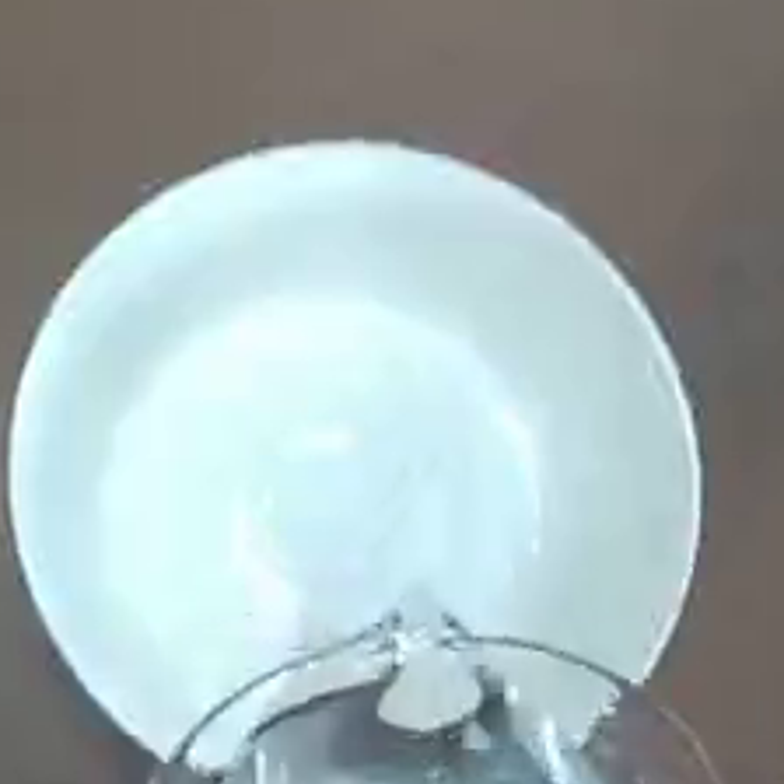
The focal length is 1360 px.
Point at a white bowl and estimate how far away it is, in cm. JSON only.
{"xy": [341, 386], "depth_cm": 26.8}
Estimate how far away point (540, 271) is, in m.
0.26
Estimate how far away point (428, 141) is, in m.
0.30
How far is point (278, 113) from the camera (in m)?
0.29
